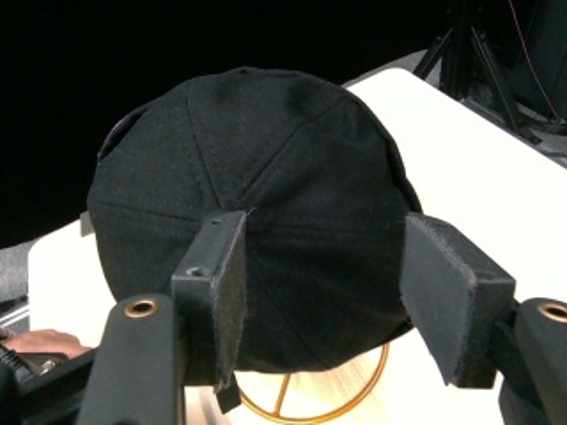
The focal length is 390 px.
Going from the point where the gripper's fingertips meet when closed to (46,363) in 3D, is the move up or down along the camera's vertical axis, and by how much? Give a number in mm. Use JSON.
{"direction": "down", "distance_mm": 87}

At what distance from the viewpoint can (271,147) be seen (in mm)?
160

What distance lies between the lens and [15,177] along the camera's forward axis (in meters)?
1.079

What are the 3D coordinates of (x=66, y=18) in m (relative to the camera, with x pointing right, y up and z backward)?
(-0.501, 0.449, -0.886)

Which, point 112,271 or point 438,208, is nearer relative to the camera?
point 112,271

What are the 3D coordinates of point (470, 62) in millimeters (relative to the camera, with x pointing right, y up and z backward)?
(701, 562, -1431)

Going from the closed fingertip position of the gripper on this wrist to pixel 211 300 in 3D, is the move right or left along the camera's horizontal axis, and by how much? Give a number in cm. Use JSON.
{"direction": "left", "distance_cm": 2.3}

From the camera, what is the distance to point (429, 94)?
1.789 feet

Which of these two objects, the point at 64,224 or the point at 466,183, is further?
the point at 64,224

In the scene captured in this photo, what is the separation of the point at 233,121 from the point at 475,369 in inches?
5.16

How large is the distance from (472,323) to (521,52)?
1567mm

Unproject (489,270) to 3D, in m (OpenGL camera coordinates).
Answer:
(0.039, -0.011, -0.072)

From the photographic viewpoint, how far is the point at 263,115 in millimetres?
169

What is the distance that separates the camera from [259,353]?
0.174 m

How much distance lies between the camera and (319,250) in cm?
16.2

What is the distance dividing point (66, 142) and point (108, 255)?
106.5cm

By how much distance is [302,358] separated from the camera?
0.176 metres

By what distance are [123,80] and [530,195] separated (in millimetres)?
991

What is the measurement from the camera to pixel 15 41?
2.866ft

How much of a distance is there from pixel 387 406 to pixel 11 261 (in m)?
1.494

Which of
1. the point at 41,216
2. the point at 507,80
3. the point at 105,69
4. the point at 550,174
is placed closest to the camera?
the point at 550,174

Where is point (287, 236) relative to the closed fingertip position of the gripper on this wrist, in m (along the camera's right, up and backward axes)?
(-0.008, -0.003, -0.046)

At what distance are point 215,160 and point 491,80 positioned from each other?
4.863 ft

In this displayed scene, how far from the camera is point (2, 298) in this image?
1278mm

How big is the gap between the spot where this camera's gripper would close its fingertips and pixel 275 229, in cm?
4.7

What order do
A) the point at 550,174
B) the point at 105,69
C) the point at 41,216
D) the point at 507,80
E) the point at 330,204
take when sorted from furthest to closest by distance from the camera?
the point at 507,80
the point at 41,216
the point at 105,69
the point at 550,174
the point at 330,204

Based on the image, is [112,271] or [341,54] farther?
[341,54]
